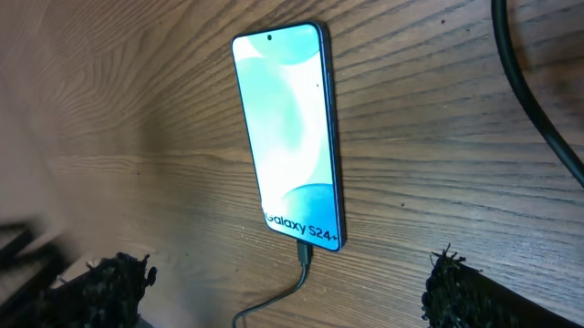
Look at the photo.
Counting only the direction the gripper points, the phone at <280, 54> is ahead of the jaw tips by 12.4 cm.
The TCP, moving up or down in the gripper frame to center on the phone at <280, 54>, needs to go 5.6 cm up.
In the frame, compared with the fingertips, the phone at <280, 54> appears higher.
